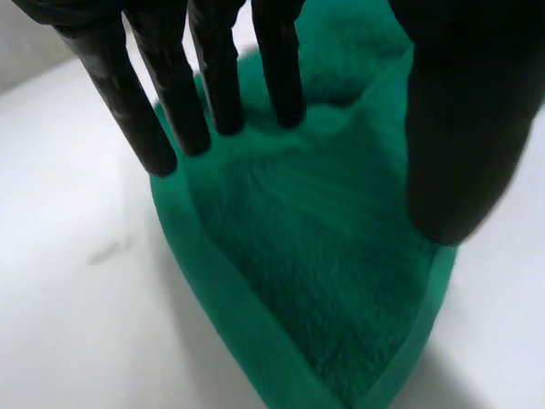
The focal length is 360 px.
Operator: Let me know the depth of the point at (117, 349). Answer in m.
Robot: 0.160 meters
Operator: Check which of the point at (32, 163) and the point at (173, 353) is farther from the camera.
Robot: the point at (32, 163)
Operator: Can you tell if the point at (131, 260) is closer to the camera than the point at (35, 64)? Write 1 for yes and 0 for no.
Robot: 1
